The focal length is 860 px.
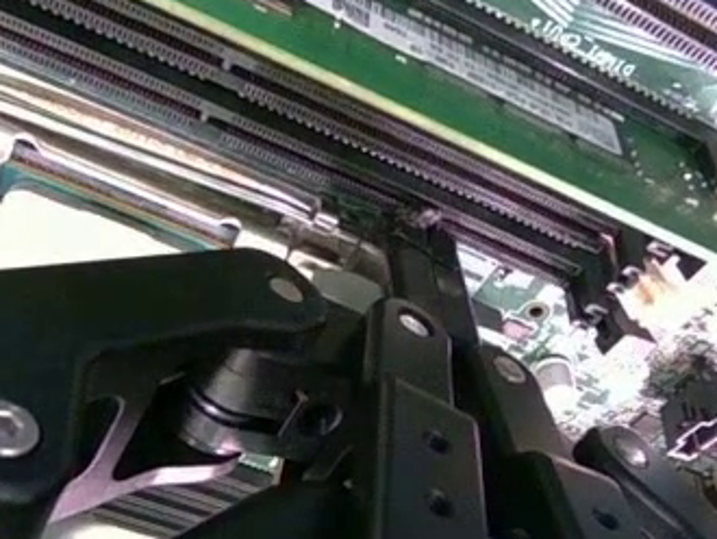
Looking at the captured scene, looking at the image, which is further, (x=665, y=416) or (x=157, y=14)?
(x=665, y=416)

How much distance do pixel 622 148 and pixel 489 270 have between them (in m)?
0.045

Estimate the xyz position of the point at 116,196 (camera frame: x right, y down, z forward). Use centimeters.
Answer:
(-4.2, -1.2, 14.8)

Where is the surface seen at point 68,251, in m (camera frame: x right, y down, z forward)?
(-0.052, -0.003, 0.153)

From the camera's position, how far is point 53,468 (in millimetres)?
71

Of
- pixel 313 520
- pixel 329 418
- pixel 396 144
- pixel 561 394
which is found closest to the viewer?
pixel 313 520

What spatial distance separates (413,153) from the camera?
0.140 metres

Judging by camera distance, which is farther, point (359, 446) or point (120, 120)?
point (120, 120)

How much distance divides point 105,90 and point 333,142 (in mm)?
37

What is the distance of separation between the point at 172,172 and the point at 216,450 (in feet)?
0.178

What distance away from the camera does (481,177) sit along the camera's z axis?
14.3 cm

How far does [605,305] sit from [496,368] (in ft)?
0.106

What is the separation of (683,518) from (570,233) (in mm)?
55

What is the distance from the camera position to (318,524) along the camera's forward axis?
8.1 centimetres

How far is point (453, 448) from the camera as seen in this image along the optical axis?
0.092 metres

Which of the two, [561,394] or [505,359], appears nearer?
[505,359]

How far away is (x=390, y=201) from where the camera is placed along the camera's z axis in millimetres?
147

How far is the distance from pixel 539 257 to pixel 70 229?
8.2cm

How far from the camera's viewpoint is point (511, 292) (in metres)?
0.165

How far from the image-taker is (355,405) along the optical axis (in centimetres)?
10.1

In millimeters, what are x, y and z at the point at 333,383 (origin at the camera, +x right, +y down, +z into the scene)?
(-3, 15, 112)

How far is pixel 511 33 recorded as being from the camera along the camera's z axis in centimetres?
12.9

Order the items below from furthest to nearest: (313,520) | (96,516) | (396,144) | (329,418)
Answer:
(96,516), (396,144), (329,418), (313,520)
